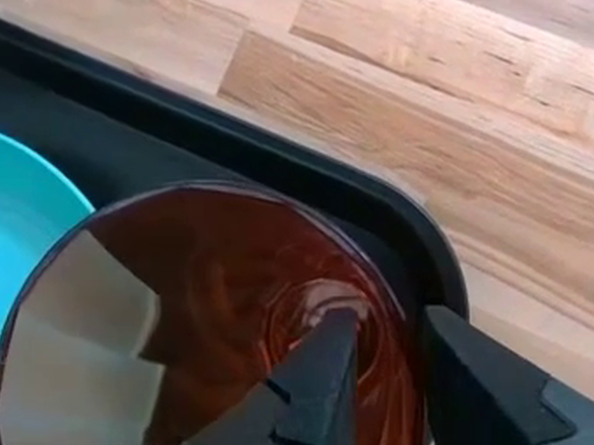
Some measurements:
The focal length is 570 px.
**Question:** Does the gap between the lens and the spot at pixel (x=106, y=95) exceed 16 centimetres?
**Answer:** yes

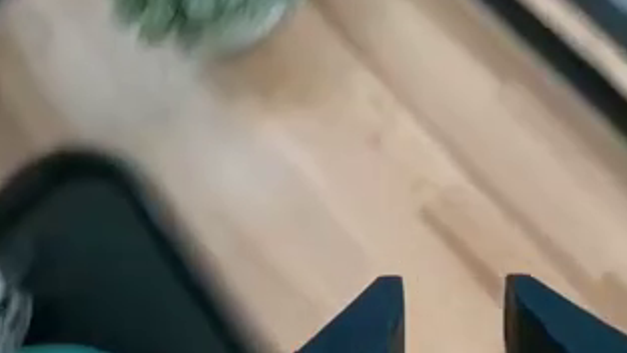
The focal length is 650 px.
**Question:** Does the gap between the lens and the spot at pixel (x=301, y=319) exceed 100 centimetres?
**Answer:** no

